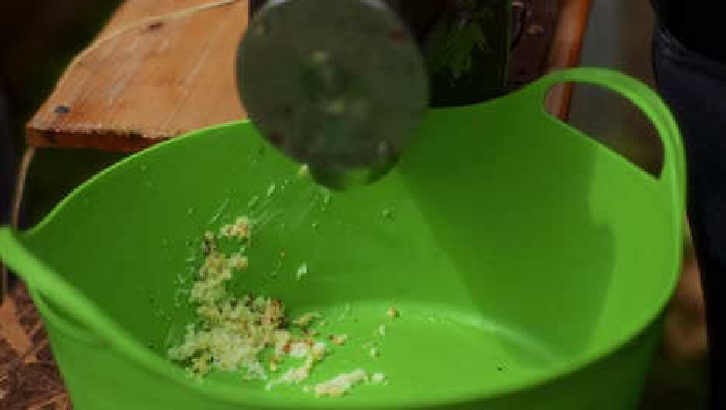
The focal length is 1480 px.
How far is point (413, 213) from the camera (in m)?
1.176
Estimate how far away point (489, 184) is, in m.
1.143
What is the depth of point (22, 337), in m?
1.188
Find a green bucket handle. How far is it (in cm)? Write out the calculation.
Pixel: (641, 103)
Endpoints: (554, 72), (684, 159)
Size in the image = √((684 - 554)² + (159 - 72)²) = 156 px
True size ≈ 10.5 cm
Distance from the camera = focal length × true size / size in the image = 1480 × 10.5 / 156 = 99.6 cm
